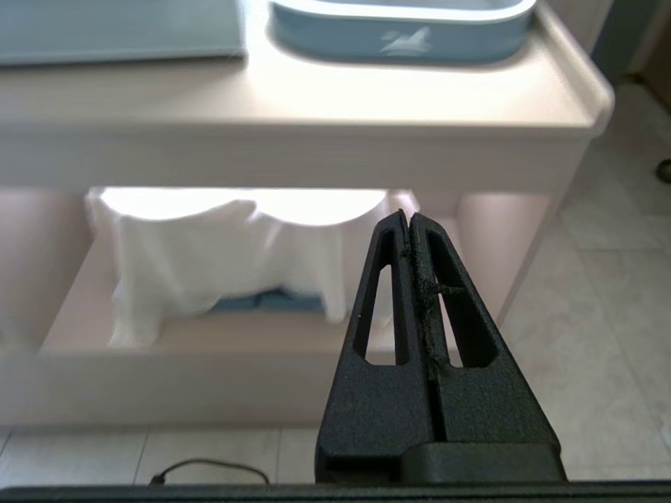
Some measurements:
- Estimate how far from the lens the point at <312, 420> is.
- The range from the camera to the point at <312, 420> is 1.074 m.
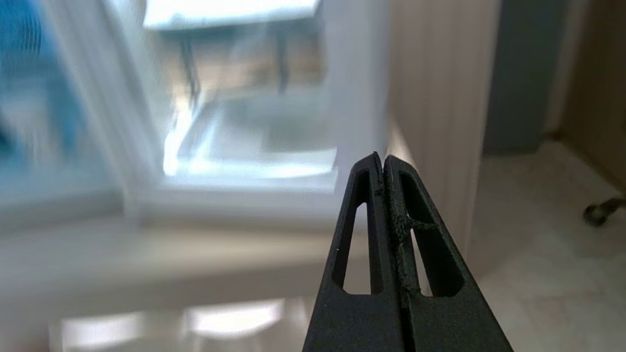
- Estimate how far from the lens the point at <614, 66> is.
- The range from the camera to the point at <614, 66> is 1.837 m.
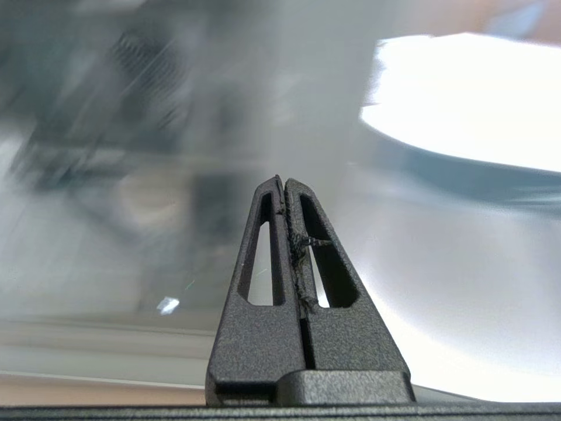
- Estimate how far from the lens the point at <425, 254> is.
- The range from the camera to the point at <425, 254> is 0.563 m.
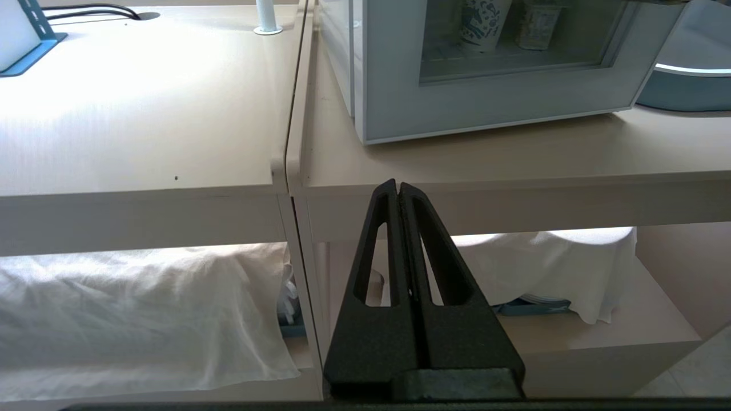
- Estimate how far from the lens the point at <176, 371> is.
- The range from the camera to the point at <176, 371> is 0.728 m.
